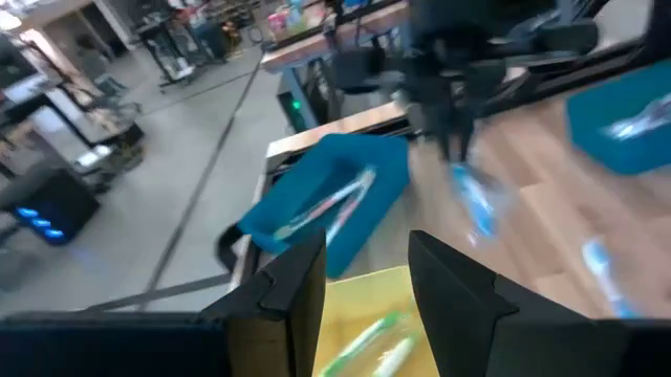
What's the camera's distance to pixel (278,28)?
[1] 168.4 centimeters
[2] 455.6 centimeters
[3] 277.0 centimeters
[1]
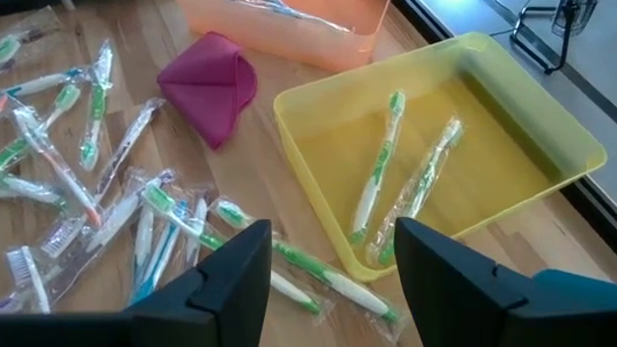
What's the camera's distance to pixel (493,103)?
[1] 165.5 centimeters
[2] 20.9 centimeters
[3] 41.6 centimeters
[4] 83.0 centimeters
[3]
